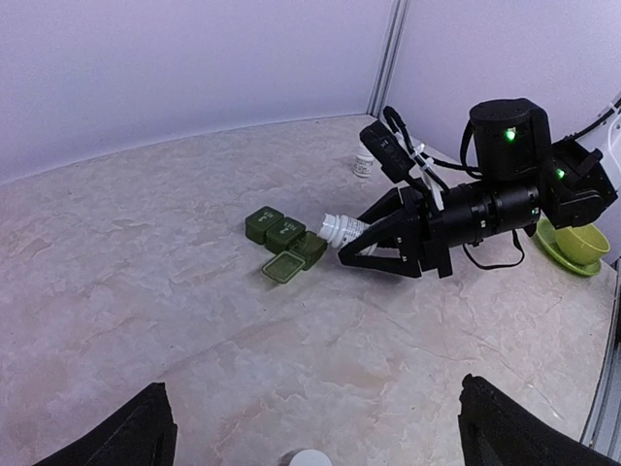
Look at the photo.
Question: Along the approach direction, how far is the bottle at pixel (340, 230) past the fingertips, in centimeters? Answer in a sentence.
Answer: In the gripper's forward direction, the gap from the tips to the bottle at pixel (340, 230) measures 23.4 centimeters.

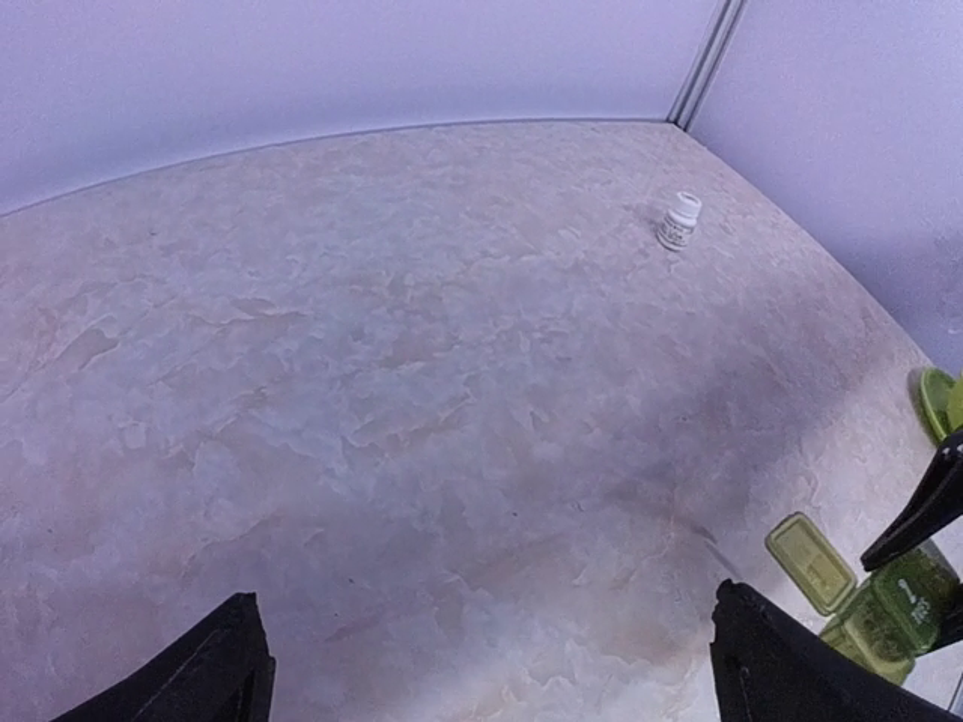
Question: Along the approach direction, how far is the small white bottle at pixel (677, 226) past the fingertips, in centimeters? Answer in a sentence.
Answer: In the gripper's forward direction, the gap from the tips to the small white bottle at pixel (677, 226) measures 39.9 centimeters.

